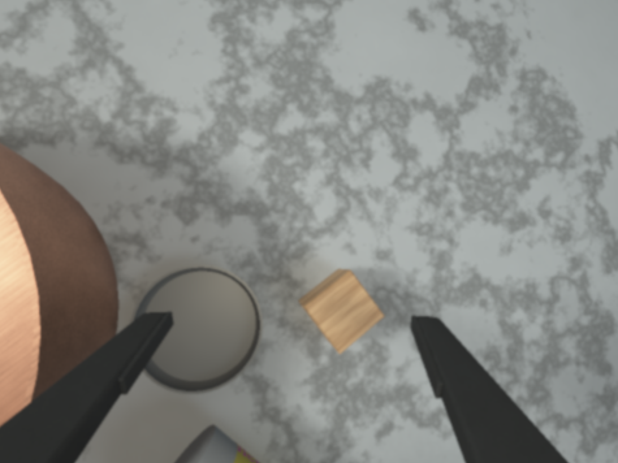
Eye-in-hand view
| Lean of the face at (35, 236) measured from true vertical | 0 deg |
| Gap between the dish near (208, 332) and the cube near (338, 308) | 22 mm |
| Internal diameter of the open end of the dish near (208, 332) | 66 mm |
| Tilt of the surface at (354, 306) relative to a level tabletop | 0 deg |
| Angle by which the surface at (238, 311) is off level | 0 deg |
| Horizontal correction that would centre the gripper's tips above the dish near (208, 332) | 46 mm |
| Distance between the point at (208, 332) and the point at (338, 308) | 77 mm |
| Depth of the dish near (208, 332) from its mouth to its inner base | 9 mm |
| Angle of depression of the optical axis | 81 deg |
